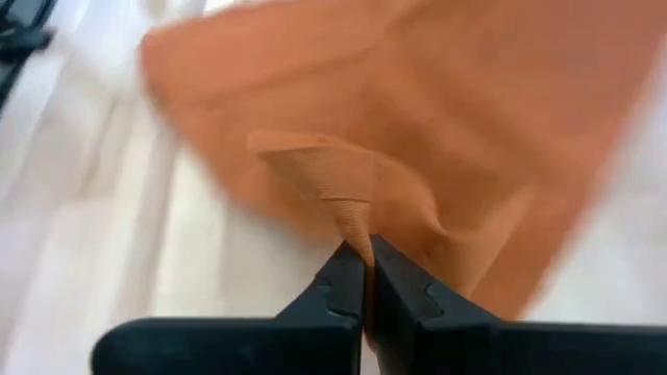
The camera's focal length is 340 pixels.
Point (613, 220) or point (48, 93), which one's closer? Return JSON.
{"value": "point (613, 220)"}
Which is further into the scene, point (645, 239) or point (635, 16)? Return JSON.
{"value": "point (635, 16)"}
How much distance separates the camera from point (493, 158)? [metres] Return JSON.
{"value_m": 0.204}
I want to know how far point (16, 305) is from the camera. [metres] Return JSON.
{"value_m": 0.221}
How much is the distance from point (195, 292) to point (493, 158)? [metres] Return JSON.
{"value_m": 0.200}
